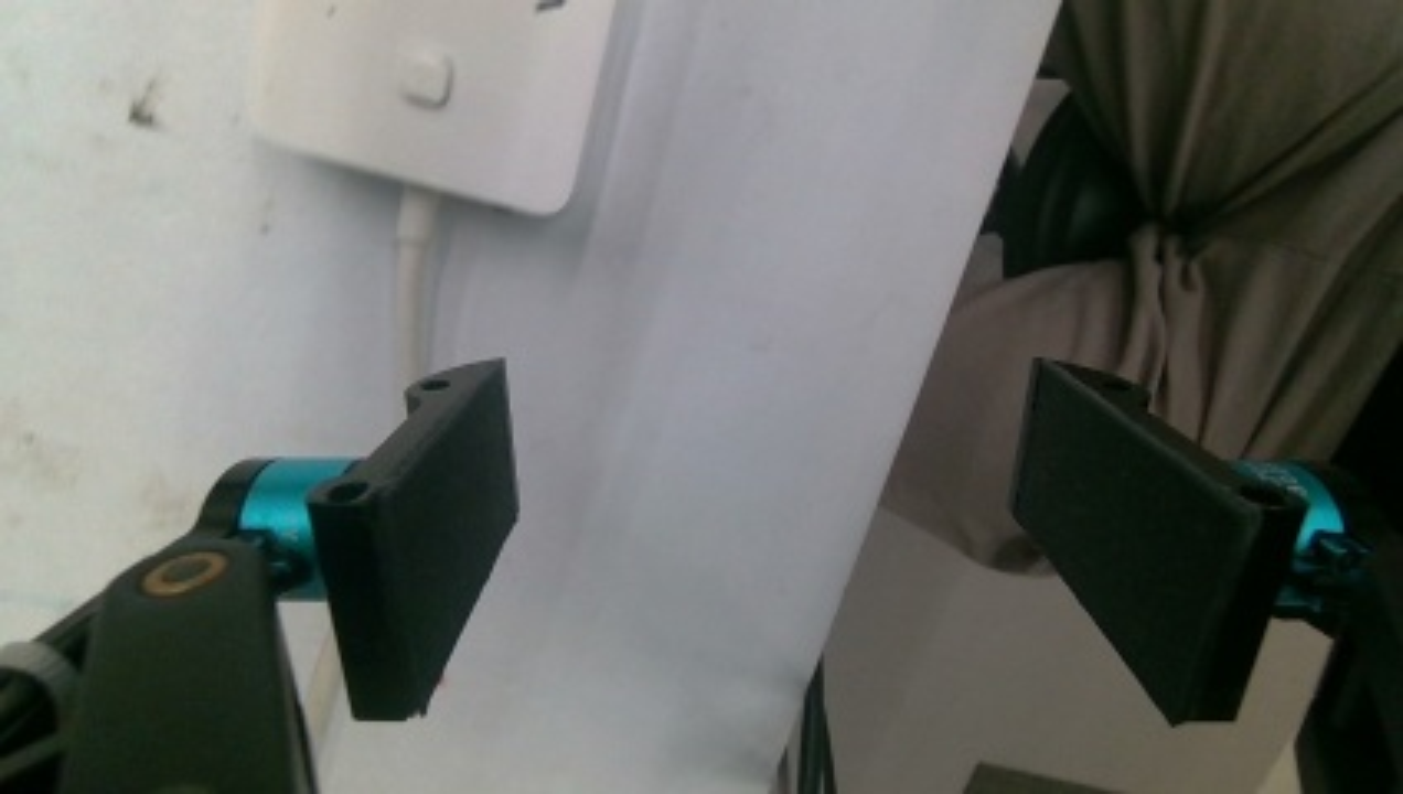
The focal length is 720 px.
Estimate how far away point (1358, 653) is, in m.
0.07
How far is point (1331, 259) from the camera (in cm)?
38.0
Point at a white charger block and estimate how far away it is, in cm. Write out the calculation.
Pixel: (431, 90)
Edge pixels: (253, 107), (590, 107)
Size in the image = 590 - 253 = 337 px
Actual size ≈ 8.6 cm
Distance from the camera = focal length * actual size / size in the image = 720 * 8.6 / 337 = 18.4 cm
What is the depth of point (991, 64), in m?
0.23
